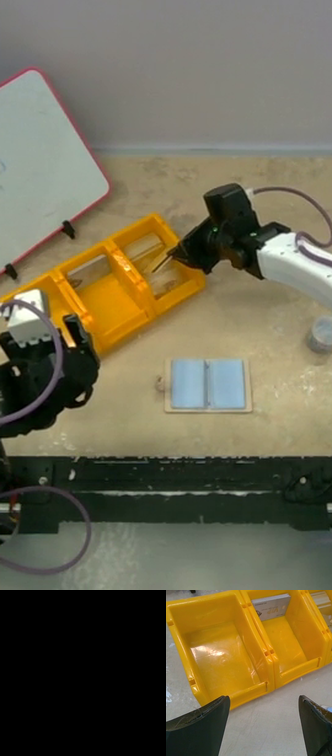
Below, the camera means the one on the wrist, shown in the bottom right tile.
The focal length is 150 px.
Roughly how far is point (290, 702) from point (328, 720) in the actual scene?
[A] 0.224 m
[B] 0.432 m
=> A
what depth is point (290, 702) at
[A] 0.638 m
[B] 0.138 m
[C] 0.296 m
[D] 1.372 m
=> C
How far does the camera sit from point (237, 604)?
[A] 0.541 m
[B] 1.141 m
[C] 0.256 m
[D] 0.122 m
=> C
What's the straight distance from point (167, 700) over to point (299, 634)?
[A] 0.158 m
[B] 0.088 m
[C] 0.283 m
=> C
Is point (328, 720) nearer the camera than point (217, 656) is?
[A] Yes
[B] No
=> A
What's the camera depth reading for point (299, 742)?
[A] 0.279 m
[B] 0.566 m
=> A
Between point (217, 656) and point (299, 742), what's the distance?
[A] 0.233 m
[B] 0.372 m
=> A
